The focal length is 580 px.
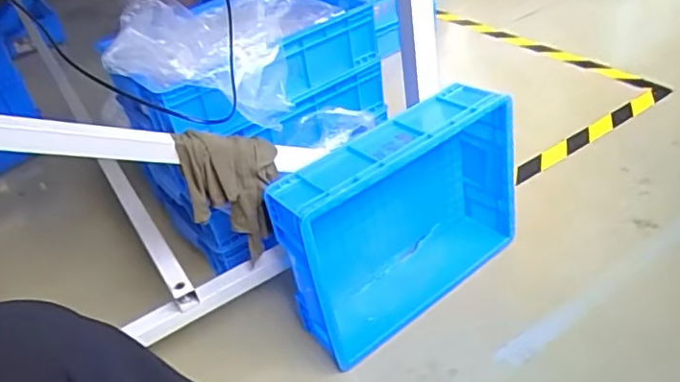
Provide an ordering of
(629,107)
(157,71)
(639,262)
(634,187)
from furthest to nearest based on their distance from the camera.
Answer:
(629,107), (634,187), (639,262), (157,71)

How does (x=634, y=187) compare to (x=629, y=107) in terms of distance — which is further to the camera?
(x=629, y=107)

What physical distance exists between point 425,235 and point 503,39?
2.690 feet

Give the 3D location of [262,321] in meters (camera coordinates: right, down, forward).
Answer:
(-0.120, 0.202, 0.920)

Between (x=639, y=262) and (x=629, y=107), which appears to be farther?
(x=629, y=107)

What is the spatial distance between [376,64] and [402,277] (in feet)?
1.212

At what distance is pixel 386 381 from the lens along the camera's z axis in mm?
867

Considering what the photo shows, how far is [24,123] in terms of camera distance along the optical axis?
0.638 meters

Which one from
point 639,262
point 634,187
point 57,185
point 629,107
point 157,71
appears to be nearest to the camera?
point 157,71

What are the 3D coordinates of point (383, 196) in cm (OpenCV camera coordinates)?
(7.2, 0.8, 96.2)

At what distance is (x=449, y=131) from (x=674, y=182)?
576 millimetres

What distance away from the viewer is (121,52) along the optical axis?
2.942ft

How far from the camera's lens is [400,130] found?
0.878m

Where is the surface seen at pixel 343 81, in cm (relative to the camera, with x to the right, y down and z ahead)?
(0.6, -18.7, 98.0)

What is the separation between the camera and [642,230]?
1.049 meters

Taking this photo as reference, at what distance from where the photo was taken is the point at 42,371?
0.386 m

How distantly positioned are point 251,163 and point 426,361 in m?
0.397

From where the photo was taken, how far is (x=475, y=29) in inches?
67.82

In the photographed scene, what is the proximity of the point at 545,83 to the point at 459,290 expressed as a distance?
26.43 inches

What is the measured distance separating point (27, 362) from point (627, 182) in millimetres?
1092

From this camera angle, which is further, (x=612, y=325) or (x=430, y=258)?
(x=430, y=258)

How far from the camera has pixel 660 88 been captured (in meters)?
1.333

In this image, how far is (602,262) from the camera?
99.2 centimetres
